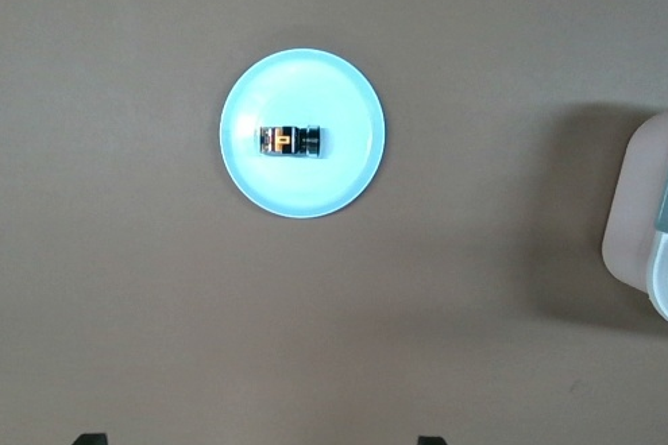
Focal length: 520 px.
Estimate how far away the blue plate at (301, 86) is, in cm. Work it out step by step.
Physical span ~ 18.6 cm
Edge pixels: (302, 49), (302, 217)
Apparent span = 217 - 49 = 168 px
Distance from the camera = focal length * physical span / apparent span = 520 * 18.6 / 168 = 57.6 cm
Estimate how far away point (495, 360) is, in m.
0.648
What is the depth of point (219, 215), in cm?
62.5
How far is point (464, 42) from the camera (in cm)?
58.1
